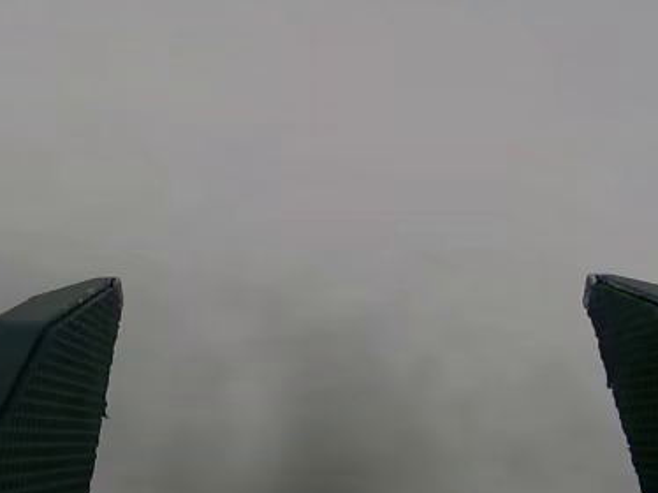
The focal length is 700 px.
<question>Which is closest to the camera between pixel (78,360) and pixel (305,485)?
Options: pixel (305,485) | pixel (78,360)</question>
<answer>pixel (78,360)</answer>
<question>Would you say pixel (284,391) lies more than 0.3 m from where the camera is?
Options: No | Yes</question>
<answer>No</answer>
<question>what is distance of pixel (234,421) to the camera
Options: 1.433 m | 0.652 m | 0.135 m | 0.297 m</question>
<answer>0.135 m</answer>
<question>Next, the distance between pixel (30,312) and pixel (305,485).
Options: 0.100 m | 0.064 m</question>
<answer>0.064 m</answer>
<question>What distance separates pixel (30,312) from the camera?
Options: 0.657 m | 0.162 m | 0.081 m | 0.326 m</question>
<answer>0.081 m</answer>
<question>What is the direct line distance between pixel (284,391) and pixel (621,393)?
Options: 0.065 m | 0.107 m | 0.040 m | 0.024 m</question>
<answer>0.065 m</answer>
